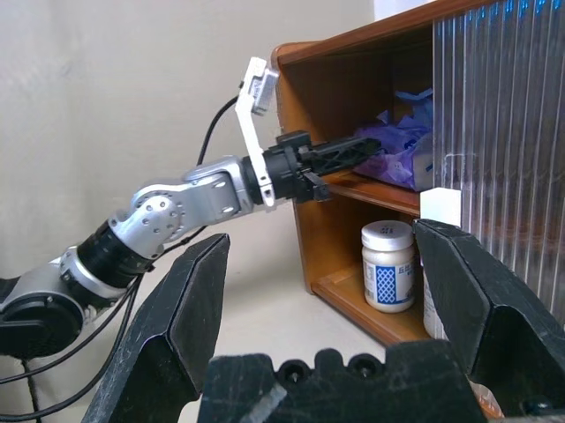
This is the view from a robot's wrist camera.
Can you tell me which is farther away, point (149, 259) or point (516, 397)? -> point (149, 259)
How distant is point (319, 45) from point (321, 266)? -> about 9.5 inches
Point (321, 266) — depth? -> about 16.3 inches
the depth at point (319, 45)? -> about 11.4 inches
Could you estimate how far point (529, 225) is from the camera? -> about 7.0 inches
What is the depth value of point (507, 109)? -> about 6.8 inches
